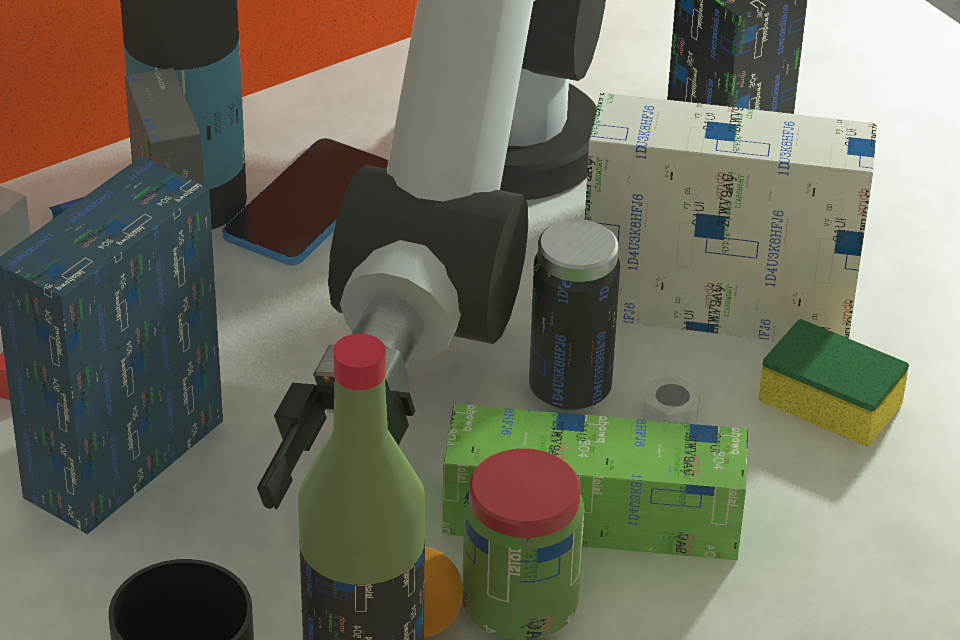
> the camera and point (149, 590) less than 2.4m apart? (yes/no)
yes
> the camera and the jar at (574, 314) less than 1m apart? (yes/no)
no
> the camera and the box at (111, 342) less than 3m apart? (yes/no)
yes
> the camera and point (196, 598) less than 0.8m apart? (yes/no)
no
